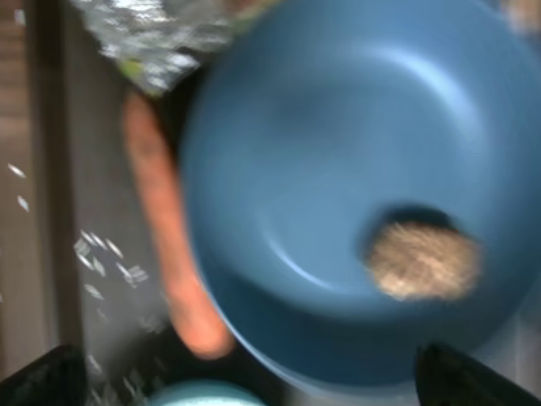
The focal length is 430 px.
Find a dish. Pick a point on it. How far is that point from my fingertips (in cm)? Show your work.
Where the fingertips would meet: at (247, 364), depth ≈ 9.5 cm
Dish: at (380, 174), depth ≈ 24.4 cm
Forward = object depth - fingertip depth = 24.4 - 9.5 = 14.9 cm
Right of the fingertips ≈ 7.5 cm
Down from the fingertips ≈ -5.6 cm
Straight-line distance = sqrt(forward^2 + right^2 + down^2) = sqrt(14.9^2 + 7.5^2 + (-5.6)^2) = 17.6 cm
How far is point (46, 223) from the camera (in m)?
0.22
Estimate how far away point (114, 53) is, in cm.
21.5
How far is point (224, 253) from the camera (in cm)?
22.2
